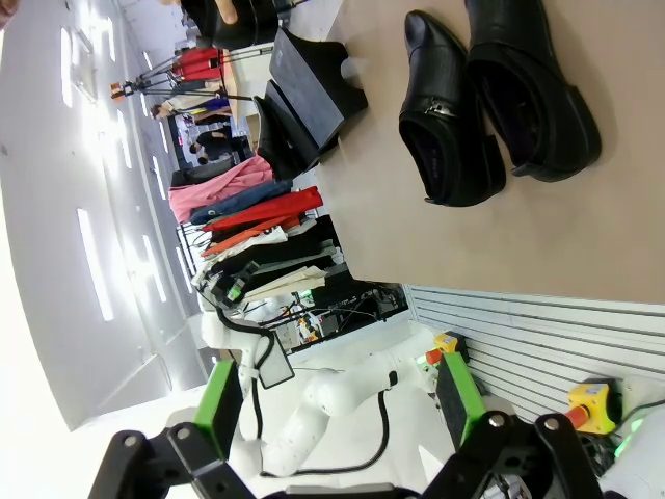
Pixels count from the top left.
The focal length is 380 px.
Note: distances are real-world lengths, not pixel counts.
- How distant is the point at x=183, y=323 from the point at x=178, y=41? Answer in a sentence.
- Measured in 3D, the distance from the point at x=178, y=41 to the point at x=183, y=323 is 5908 millimeters.
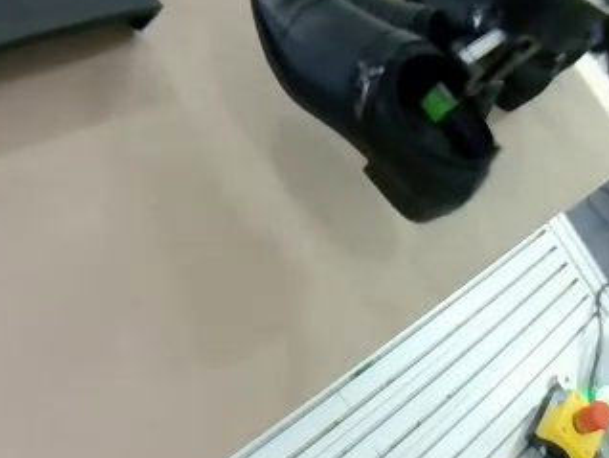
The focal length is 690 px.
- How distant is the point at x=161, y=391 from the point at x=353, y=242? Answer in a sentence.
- Measured in 3D, the distance from the point at x=353, y=242 to the point at x=161, y=391 is 243 millimeters.
